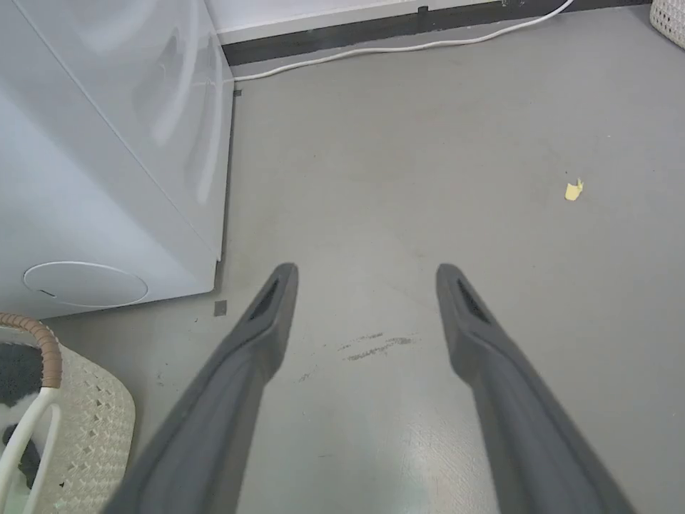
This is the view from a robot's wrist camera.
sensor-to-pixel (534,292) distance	0.416 m
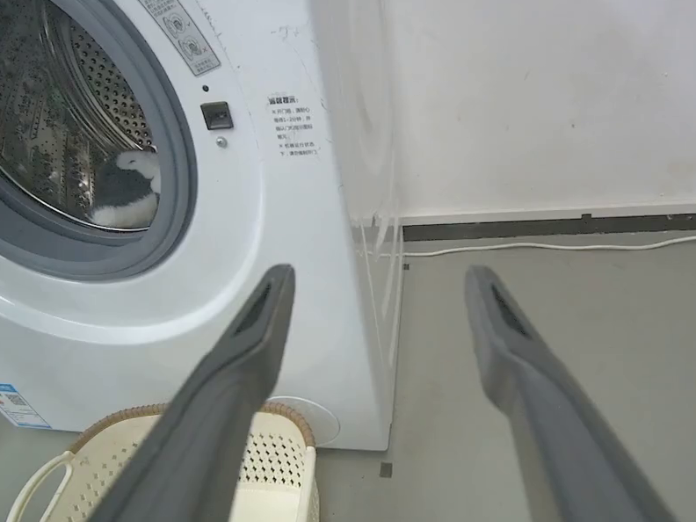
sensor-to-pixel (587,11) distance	0.685 m
